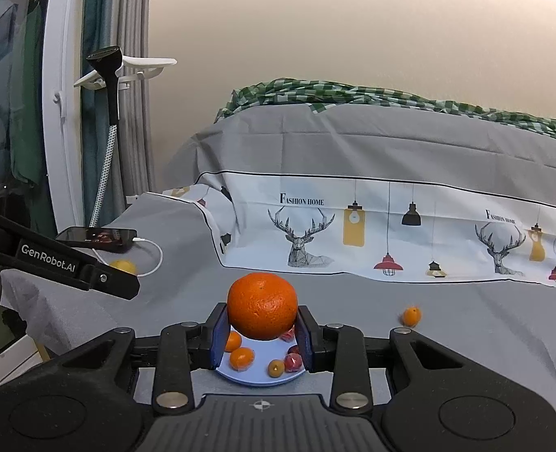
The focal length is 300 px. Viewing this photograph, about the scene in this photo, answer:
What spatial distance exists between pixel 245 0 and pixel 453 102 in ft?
2.692

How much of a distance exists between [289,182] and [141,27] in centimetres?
90.2

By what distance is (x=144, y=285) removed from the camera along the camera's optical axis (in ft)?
1.633

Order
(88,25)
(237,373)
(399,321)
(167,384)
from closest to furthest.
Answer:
(167,384), (237,373), (399,321), (88,25)

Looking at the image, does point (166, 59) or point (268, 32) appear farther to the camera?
point (268, 32)

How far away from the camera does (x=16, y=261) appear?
95 millimetres

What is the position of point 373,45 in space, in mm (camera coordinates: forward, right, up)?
(860, 324, 606)

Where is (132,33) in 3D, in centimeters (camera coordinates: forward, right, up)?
(91.9, -55.2, 76.1)

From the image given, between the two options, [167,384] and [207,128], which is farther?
[207,128]

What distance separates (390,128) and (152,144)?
942 mm

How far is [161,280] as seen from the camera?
546mm

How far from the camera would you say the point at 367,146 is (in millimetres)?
811

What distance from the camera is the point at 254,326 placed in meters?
0.125

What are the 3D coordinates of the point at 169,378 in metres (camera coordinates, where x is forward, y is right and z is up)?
(0.062, -0.025, -0.036)

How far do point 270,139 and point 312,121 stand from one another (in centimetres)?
13.8

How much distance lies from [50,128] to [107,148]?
407mm

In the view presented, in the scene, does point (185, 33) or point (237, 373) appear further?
point (185, 33)

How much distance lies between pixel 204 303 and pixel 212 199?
31.7 cm

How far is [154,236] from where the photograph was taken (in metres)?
0.580

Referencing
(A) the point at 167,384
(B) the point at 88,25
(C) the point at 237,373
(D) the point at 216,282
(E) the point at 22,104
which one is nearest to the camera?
(A) the point at 167,384

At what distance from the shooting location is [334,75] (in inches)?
36.52

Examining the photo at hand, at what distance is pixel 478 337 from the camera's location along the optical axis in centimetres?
48.3

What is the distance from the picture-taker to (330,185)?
2.789 ft
